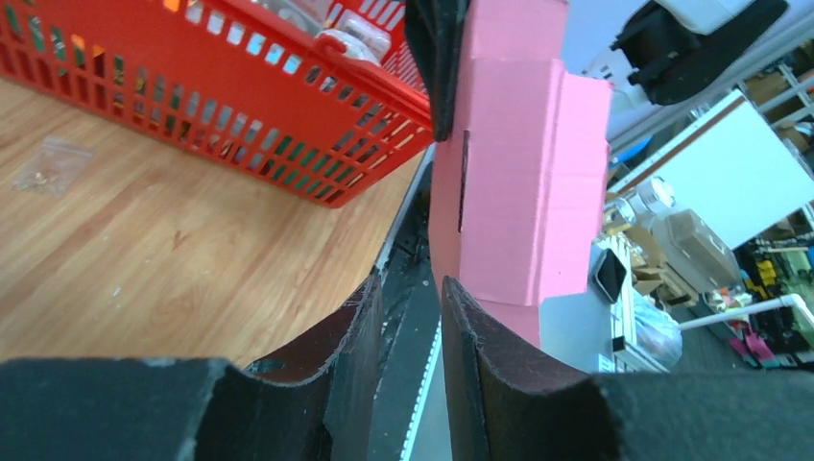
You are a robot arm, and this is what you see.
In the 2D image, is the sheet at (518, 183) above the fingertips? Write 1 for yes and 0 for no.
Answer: 1
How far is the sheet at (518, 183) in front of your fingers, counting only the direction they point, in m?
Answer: ~0.020 m
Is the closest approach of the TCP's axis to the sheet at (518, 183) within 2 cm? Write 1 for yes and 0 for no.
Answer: 0
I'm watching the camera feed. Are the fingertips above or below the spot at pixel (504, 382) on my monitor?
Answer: above
